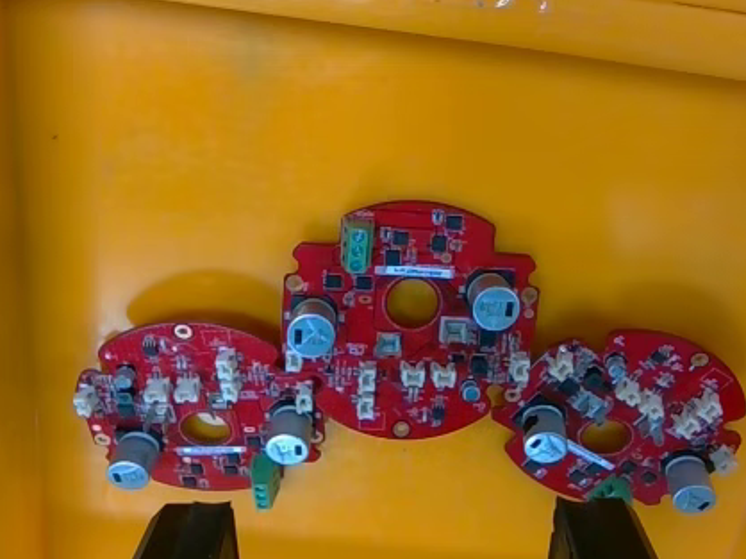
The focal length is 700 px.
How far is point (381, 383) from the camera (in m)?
0.257
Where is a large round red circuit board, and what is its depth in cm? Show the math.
Position in the image: (638, 406)
Endpoints: (501, 407), (727, 423)
Size in pixels = sqrt((727 - 501)^2 + (423 - 407)^2) = 227 px
Real size: about 8.6 cm
Depth = focal length * real size / size in pixels = 700 * 8.6 / 227 = 26.5 cm
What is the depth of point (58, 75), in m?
0.232
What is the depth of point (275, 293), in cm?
26.1
